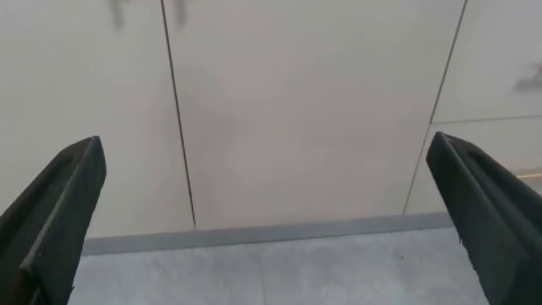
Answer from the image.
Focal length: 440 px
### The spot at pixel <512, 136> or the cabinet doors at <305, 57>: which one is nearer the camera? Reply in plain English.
Comparing the spot at pixel <512, 136> with the cabinet doors at <305, 57>, the nearer to the camera is the cabinet doors at <305, 57>.

